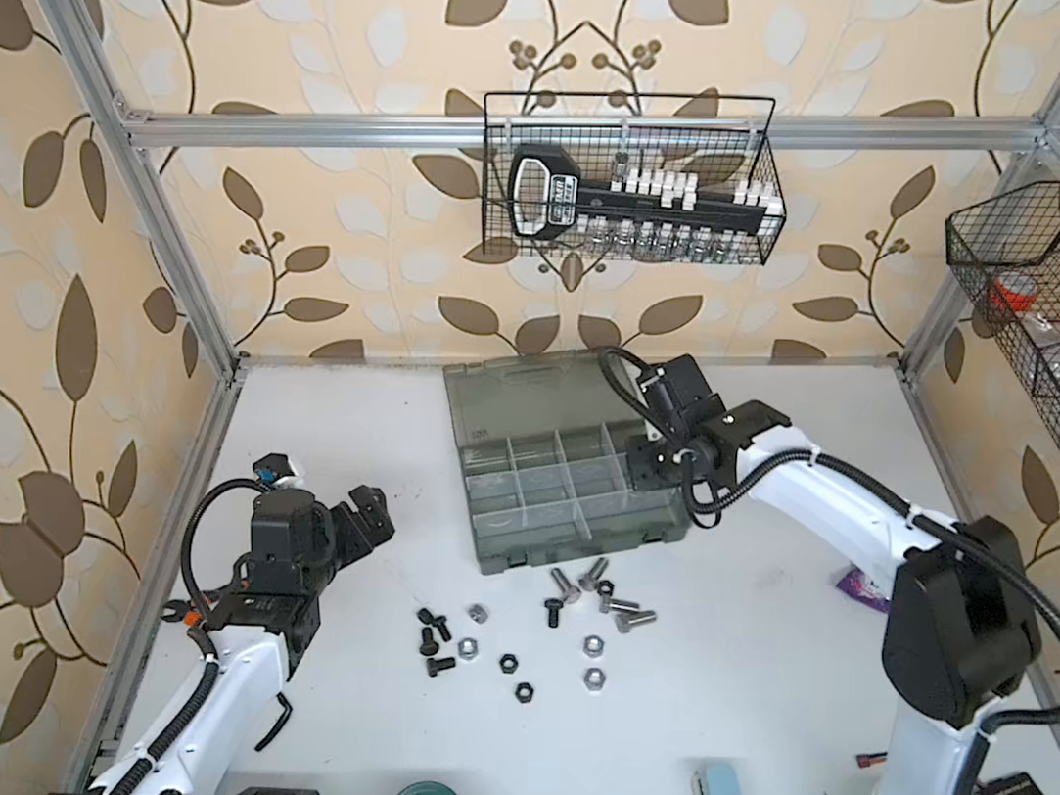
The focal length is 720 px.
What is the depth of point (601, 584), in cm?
96.1
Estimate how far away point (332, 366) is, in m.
1.228
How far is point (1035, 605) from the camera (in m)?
0.448
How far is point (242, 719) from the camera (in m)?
0.529
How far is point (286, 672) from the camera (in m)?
0.608
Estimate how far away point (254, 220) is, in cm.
105.9
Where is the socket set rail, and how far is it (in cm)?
(629, 213), 85.8 cm
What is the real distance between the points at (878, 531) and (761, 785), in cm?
42.7
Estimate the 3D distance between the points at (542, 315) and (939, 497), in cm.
66.2
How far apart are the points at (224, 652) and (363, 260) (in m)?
0.699
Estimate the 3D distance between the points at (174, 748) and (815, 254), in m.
1.037
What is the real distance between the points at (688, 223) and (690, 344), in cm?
39.2
